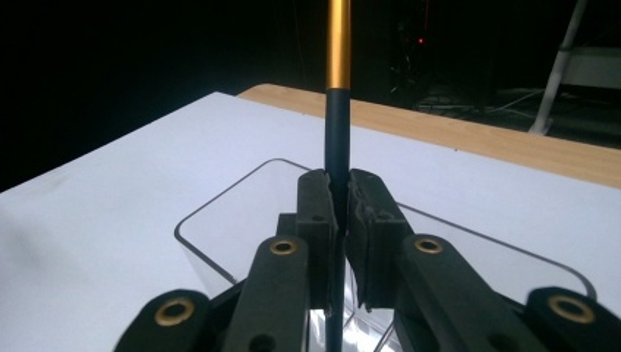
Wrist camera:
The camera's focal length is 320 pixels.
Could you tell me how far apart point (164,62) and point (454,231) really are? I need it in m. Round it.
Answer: approximately 0.81 metres
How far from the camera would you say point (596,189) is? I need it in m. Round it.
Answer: approximately 0.25 metres
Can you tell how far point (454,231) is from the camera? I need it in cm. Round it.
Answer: approximately 23 centimetres
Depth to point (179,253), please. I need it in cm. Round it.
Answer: approximately 26 centimetres
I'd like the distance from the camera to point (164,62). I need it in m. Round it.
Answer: approximately 0.80 metres
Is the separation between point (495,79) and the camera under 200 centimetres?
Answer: yes
